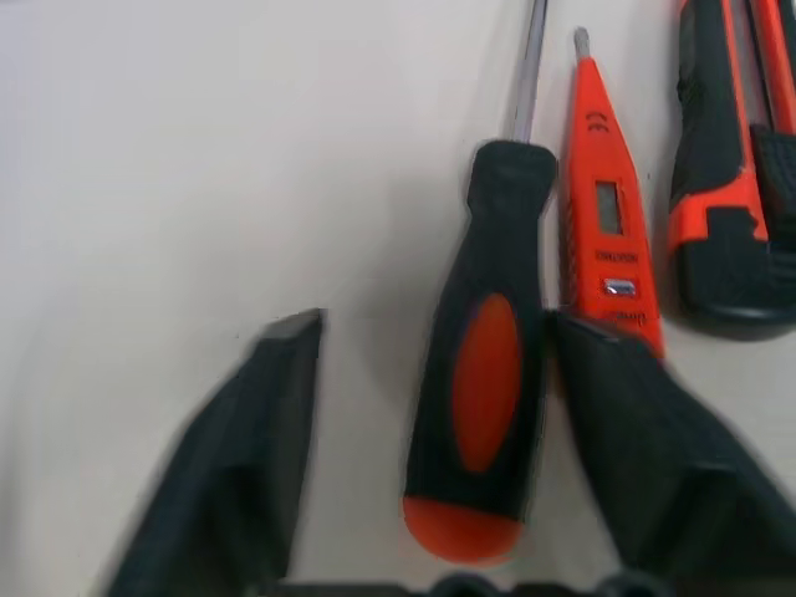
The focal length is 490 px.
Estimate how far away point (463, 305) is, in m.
0.10
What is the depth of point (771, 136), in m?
0.12
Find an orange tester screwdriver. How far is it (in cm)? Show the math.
Location: (610, 279)
Endpoints: (564, 202), (638, 190)
Span in pixels = √((638 − 564)² + (202 − 190)²) = 75 px
Real span ≈ 1.7 cm
Distance = focal length × real span / span in pixels = 490 × 1.7 / 75 = 11.1 cm
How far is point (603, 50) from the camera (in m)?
0.14
